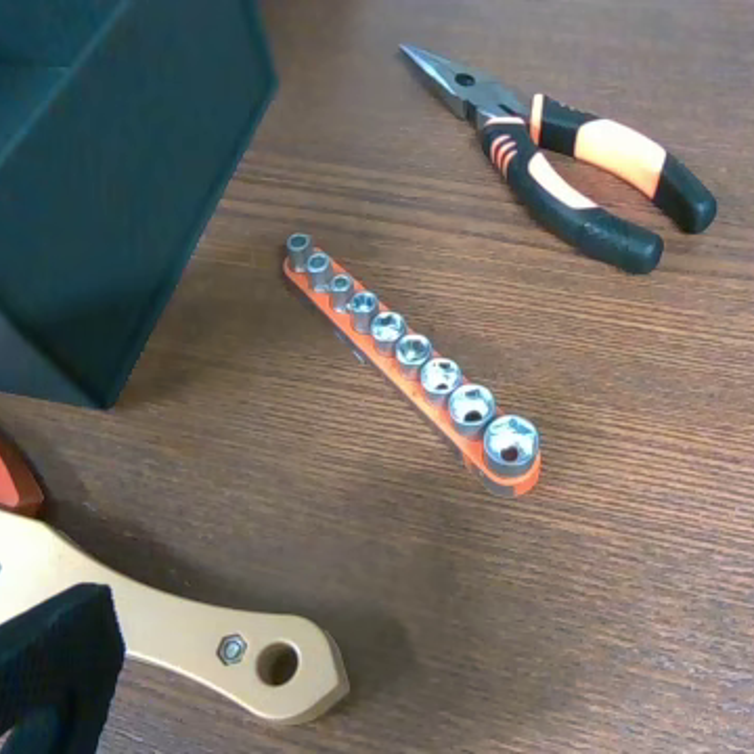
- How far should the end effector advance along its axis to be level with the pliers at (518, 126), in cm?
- Approximately 21.5 cm.
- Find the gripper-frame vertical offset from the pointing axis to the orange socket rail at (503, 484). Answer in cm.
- The gripper should go 4.0 cm down.
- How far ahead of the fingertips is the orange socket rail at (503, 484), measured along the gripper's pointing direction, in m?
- The orange socket rail at (503, 484): 0.095 m.
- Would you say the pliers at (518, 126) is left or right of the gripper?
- Right, that's it.
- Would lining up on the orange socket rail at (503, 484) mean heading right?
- yes
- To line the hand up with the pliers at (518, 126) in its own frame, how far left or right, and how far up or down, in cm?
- You'd move 2.8 cm right and 4.9 cm up.
